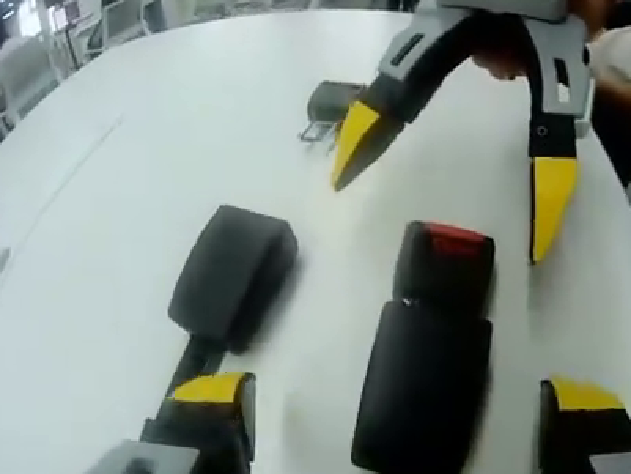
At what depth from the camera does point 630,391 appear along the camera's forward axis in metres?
0.106

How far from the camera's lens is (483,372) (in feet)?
0.378

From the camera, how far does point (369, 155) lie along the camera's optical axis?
0.187 m

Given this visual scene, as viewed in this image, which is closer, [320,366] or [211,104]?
[320,366]

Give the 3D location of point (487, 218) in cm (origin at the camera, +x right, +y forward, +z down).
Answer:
(11.2, 19.8, -1.2)

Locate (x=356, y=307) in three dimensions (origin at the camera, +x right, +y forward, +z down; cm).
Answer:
(2.1, 17.5, 3.8)

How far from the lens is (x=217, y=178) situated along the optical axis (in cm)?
25.9

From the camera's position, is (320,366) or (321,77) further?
(321,77)

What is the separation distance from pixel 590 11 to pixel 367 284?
0.711ft

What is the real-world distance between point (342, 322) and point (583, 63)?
0.611 feet

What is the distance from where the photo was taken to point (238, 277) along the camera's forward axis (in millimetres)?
165

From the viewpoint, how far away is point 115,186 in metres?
0.280

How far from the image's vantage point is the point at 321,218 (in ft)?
0.715

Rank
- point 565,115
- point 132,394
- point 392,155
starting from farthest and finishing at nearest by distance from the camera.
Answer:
point 392,155 > point 132,394 > point 565,115

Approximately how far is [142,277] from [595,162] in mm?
385

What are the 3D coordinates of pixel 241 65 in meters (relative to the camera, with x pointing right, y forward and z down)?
(-0.114, 0.414, -0.233)

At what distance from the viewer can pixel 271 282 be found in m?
0.178

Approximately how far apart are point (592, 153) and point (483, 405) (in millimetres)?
261

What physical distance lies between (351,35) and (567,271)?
17.98 inches

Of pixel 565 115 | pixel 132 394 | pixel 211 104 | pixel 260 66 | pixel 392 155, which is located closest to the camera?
pixel 565 115

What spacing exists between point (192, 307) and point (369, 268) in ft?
0.330

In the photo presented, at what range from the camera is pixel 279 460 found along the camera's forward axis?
0.429 feet

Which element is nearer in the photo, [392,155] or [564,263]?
[564,263]
